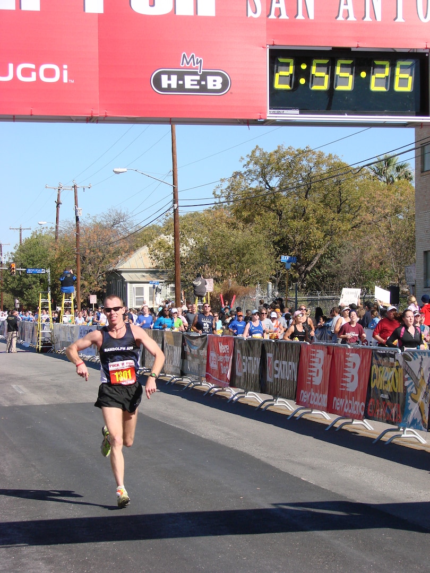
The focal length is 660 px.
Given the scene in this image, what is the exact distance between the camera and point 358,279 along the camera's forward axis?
42.2 metres

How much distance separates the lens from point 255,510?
584cm

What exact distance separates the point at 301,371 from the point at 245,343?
2.05 m

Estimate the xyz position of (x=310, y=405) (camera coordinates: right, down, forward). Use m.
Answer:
(1.54, 1.91, 10.63)

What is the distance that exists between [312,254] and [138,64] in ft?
124

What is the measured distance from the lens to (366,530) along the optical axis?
208 inches

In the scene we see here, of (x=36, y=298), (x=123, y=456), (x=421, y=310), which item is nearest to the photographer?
(x=123, y=456)

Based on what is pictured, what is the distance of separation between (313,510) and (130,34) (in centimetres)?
540

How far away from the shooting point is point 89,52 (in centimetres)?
736

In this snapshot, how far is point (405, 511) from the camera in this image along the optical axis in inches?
232

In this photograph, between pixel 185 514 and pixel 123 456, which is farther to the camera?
pixel 123 456

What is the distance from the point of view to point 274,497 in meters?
6.28

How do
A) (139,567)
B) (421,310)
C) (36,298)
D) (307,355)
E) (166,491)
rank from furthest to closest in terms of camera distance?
(36,298)
(421,310)
(307,355)
(166,491)
(139,567)

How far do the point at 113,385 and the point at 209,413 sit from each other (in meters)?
5.69

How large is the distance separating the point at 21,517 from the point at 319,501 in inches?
106

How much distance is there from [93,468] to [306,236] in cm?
3752

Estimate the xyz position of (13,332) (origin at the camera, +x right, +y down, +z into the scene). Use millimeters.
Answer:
(-8556, 1945, 27938)

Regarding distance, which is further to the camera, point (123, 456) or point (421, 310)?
point (421, 310)

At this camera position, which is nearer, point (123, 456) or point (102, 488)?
point (102, 488)

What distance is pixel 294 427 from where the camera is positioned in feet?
33.0

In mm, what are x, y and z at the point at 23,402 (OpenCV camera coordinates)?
(-3838, 2326, 13227)

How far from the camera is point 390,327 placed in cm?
1241

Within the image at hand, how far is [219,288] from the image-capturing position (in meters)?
43.2
